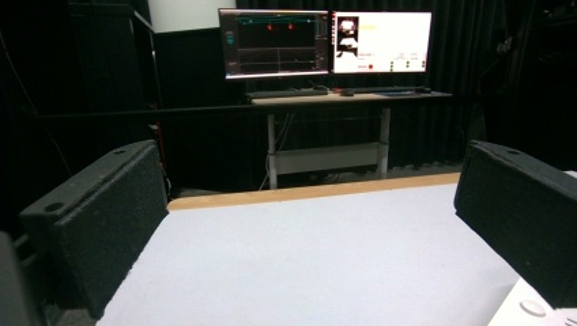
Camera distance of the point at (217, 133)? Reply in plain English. From where the picture was taken, the point at (217, 133) is about 2.136 m away.
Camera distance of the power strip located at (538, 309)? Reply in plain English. From where the picture was taken, the power strip located at (538, 309) is about 0.229 m away.
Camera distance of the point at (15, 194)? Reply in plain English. From where the picture was taken, the point at (15, 194) is about 1.079 m away.
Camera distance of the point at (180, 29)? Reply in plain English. From where the picture was taken, the point at (180, 29) is about 2.090 m away.
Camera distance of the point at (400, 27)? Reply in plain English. From where the picture was taken, the point at (400, 27) is about 1.799 m away.
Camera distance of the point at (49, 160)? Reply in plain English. From where the picture was taken, the point at (49, 160) is about 1.153 m away.
